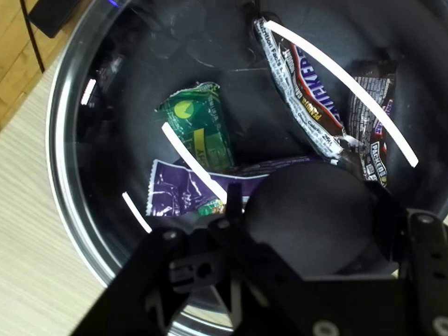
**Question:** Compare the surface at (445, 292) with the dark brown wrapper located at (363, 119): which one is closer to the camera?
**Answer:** the surface at (445, 292)

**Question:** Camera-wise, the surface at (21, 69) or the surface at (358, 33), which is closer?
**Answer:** the surface at (358, 33)

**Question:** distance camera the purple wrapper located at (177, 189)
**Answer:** 235 millimeters

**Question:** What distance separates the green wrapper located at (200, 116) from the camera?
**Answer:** 254 millimeters

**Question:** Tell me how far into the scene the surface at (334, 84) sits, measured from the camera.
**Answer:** 266 millimeters

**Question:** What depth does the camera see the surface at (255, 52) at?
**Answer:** 259 millimeters

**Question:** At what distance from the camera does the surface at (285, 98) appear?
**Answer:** 252 millimeters

